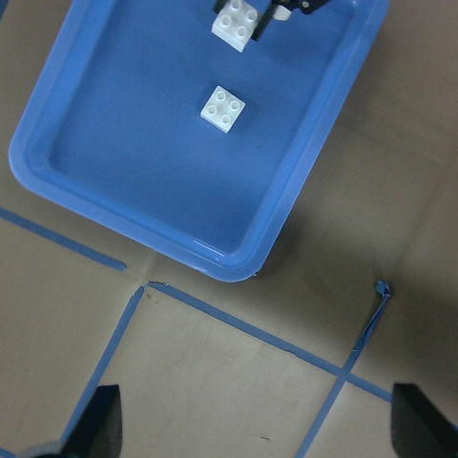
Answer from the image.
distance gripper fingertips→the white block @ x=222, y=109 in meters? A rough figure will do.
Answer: 0.32
